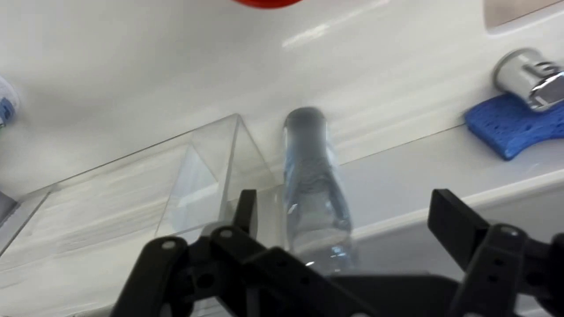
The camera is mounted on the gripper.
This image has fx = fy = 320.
Is a bottle visible? Answer: yes
